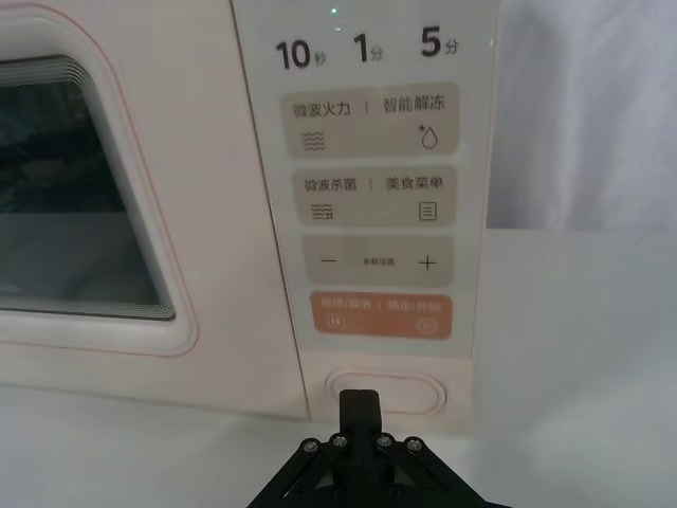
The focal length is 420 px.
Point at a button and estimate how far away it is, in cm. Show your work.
Location: (417, 261)
Edges: (306, 260), (453, 262)
Size in the image = √((453 − 306)² + (262 − 260)²) = 147 px
Real size ≈ 5.7 cm
Distance from the camera = focal length × real size / size in the image = 420 × 5.7 / 147 = 16.3 cm
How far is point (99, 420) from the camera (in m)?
0.25
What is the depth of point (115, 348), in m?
0.23
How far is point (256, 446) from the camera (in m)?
0.23
